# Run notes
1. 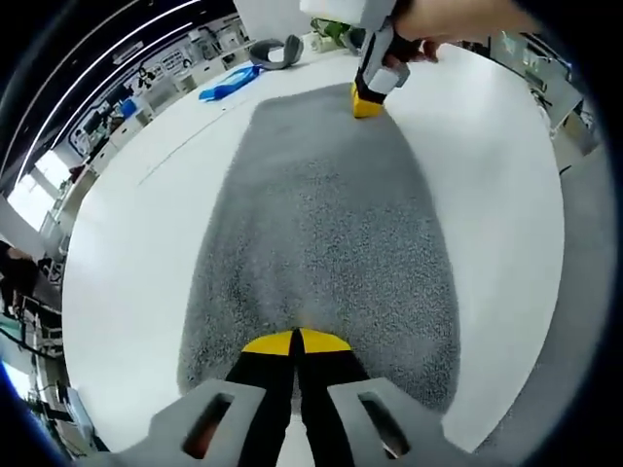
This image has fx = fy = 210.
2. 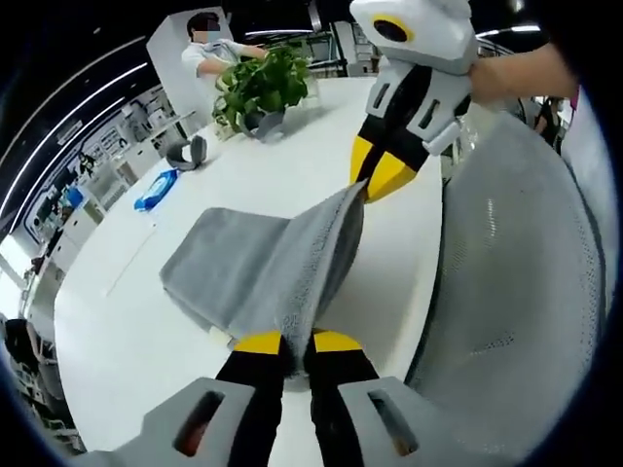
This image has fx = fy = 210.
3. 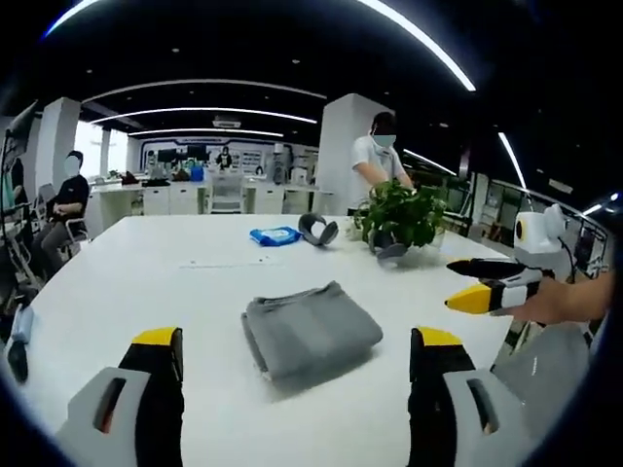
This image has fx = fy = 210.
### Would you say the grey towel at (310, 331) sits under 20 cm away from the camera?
no

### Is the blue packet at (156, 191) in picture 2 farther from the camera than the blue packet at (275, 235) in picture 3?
no

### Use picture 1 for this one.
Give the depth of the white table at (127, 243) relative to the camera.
22.0 cm

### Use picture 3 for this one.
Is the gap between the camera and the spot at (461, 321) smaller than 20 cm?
no

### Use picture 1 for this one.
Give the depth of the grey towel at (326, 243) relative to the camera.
13.4 cm

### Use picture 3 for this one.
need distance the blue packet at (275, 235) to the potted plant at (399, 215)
46.1 cm

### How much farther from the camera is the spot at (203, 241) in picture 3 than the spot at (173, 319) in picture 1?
52.0 cm

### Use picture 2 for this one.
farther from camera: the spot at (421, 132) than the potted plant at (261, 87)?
no

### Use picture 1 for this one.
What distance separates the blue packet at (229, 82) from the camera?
41.3 cm

